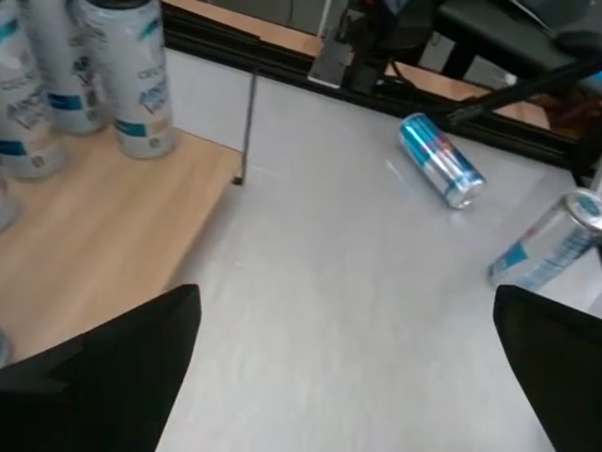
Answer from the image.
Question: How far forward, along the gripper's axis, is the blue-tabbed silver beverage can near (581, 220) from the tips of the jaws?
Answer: 25 centimetres

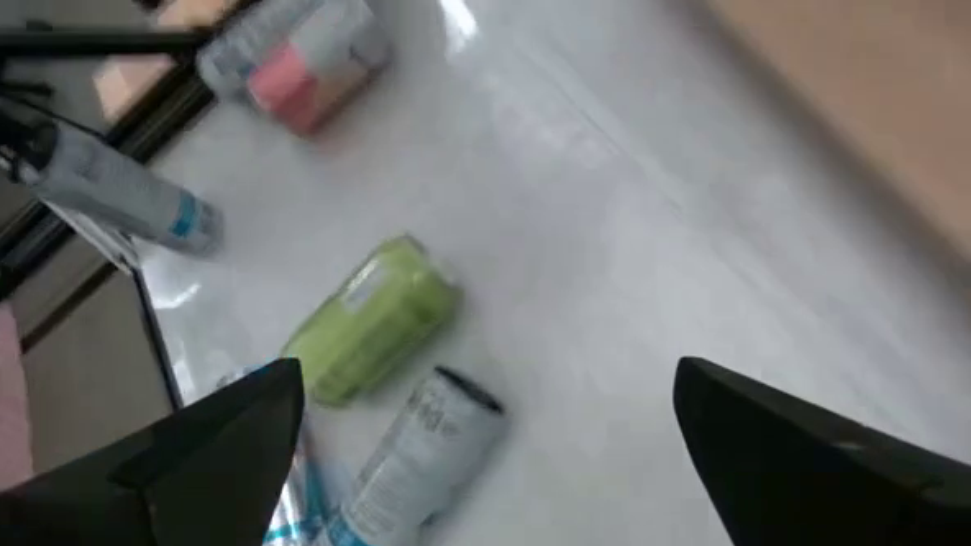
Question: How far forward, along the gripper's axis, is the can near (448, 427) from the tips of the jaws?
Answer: 17 centimetres

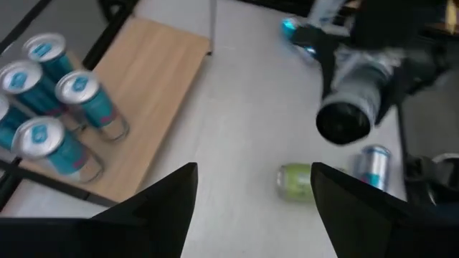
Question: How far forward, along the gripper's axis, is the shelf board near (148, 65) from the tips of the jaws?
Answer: 40 centimetres

